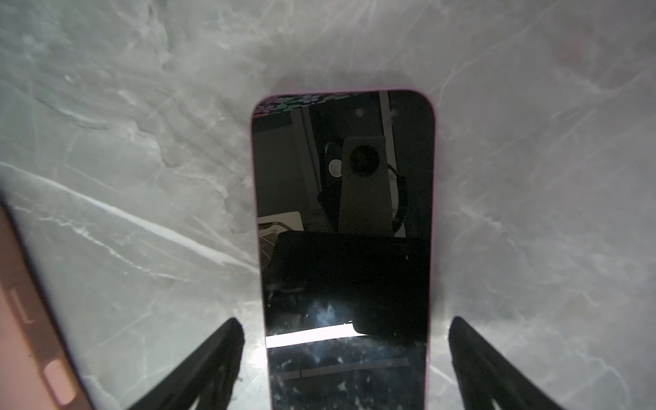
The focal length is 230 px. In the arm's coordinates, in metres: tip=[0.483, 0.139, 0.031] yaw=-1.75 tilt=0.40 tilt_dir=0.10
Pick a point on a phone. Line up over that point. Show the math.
Phone: at (344, 148)
Spot straight below the gripper: (341, 322)
Offset right in the picture ≈ 0.002 m
Offset up in the picture ≈ 0.068 m
Picture right, in the arm's axes = (cos(yaw), sin(yaw)) = (cos(-1.75), sin(-1.75)) = (-0.178, -0.984)
Picture up, in the arm's axes = (-sin(yaw), cos(yaw)) = (0.984, -0.178)
Move = offset right × picture right + offset up × picture up = 0.002 × (-0.178, -0.984) + 0.068 × (0.984, -0.178) = (0.067, -0.014) m
Goal = tip + move = (0.483, 0.139) + (0.067, -0.014) = (0.550, 0.125) m
Distance to move = √(0.067² + (-0.014)²) = 0.068 m
Lined up before moving (within 0.02 m)? 0.068 ≥ 0.02, so no
